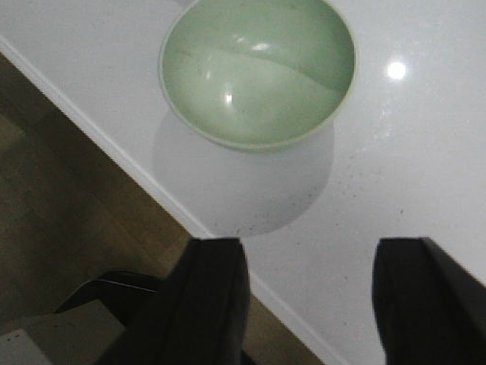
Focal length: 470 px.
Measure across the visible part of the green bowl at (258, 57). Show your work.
Physical size ≈ 12.8 cm
Edge pixels: (159, 65), (354, 65)
Size in pixels = 354 − 159 = 195 px
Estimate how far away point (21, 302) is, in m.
1.037
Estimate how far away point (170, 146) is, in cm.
35.7
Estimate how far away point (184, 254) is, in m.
0.103
